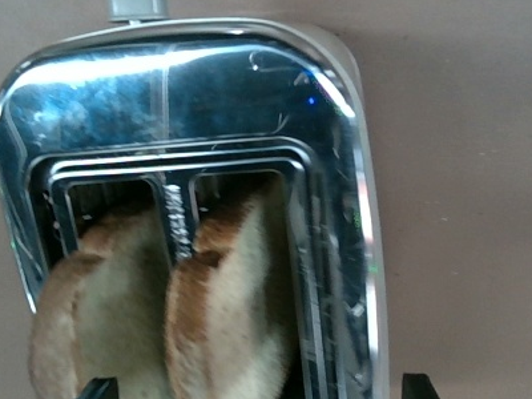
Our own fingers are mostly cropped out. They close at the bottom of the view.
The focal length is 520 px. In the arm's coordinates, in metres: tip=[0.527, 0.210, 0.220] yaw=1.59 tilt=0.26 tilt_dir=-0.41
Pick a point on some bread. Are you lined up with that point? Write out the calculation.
Bread: pixel (230, 329)
Going straight down, the gripper lands at: (287, 291)
Offset right in the picture: about -0.017 m
Offset up in the picture: about 0.002 m
Picture right, in the arm's axes = (cos(yaw), sin(yaw)) = (cos(1.59), sin(1.59)) = (-0.019, 1.000)
Picture up, in the arm's axes = (-sin(yaw), cos(yaw)) = (-1.000, -0.019)
Move = offset right * picture right + offset up * picture up = -0.017 * (-0.019, 1.000) + 0.002 * (-1.000, -0.019) = (-0.002, -0.017) m
Target = tip + move = (0.527, 0.210) + (-0.002, -0.017) = (0.525, 0.193) m
Length of the move = sqrt((-0.002)^2 + (-0.017)^2) = 0.017 m
Lined up (within 0.02 m)? 0.017 < 0.02, so yes
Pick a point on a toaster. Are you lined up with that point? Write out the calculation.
Toaster: pixel (153, 109)
Going straight down, the gripper lands at: (287, 291)
Offset right in the picture: about -0.044 m
Offset up in the picture: about 0.082 m
Picture right, in the arm's axes = (cos(yaw), sin(yaw)) = (cos(1.59), sin(1.59)) = (-0.019, 1.000)
Picture up, in the arm's axes = (-sin(yaw), cos(yaw)) = (-1.000, -0.019)
Move = offset right * picture right + offset up * picture up = -0.044 * (-0.019, 1.000) + 0.082 * (-1.000, -0.019) = (-0.081, -0.046) m
Target = tip + move = (0.527, 0.210) + (-0.081, -0.046) = (0.446, 0.164) m
Length of the move = sqrt((-0.081)^2 + (-0.046)^2) = 0.093 m
Lined up (within 0.02 m)? 0.093 >= 0.02, so no
